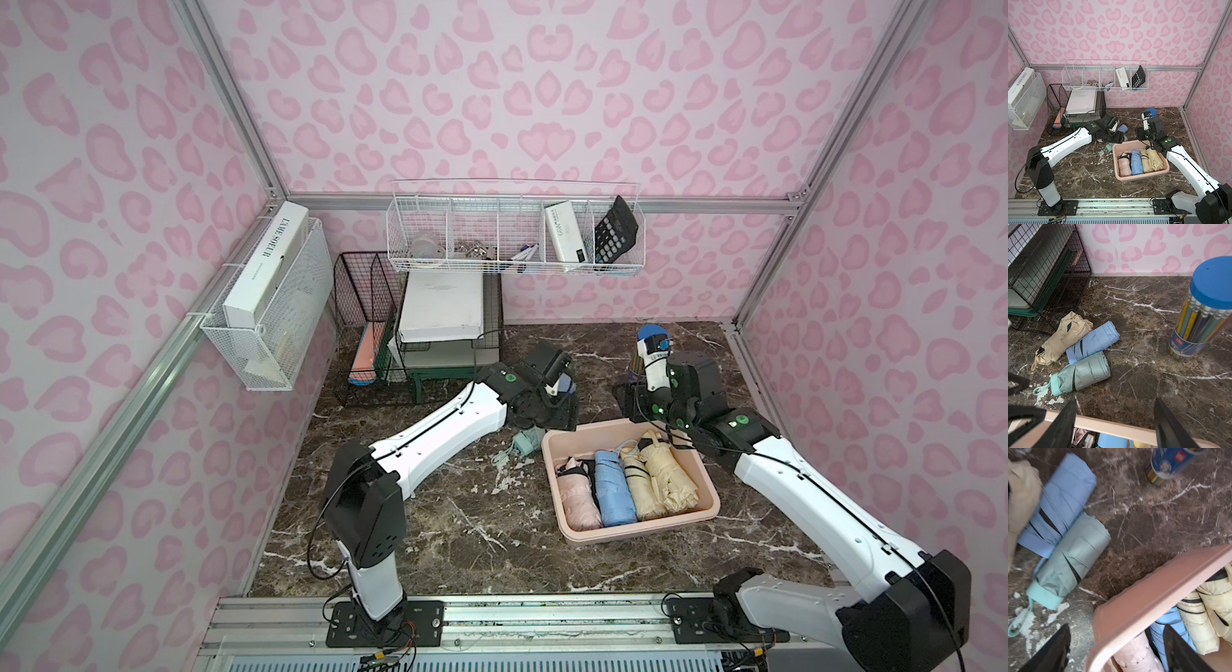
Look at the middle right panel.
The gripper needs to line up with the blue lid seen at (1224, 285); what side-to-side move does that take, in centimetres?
Right by 12.5 cm.

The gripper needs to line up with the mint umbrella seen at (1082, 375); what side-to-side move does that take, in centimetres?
Left by 6.8 cm.

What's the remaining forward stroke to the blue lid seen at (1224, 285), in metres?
0.087 m.

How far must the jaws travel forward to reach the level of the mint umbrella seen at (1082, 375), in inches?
6.9 in.

